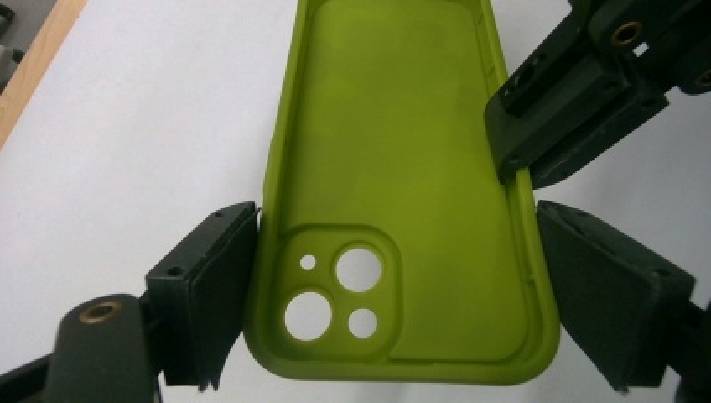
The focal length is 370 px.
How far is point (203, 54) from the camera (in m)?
0.272
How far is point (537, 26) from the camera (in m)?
0.198
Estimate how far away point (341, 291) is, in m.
0.086
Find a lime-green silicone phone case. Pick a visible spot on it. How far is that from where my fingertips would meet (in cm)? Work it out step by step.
Where the fingertips would meet: at (387, 225), depth ≈ 11.4 cm
Lime-green silicone phone case: at (383, 187), depth ≈ 9.8 cm
Forward = object depth − fingertip depth = 9.8 − 11.4 = -1.6 cm
Right of the fingertips ≈ -0.2 cm
Down from the fingertips ≈ -1.1 cm
Total distance = √(forward² + right² + down²) = √((-1.6)² + (-0.2)² + (-1.1)²) = 2.0 cm
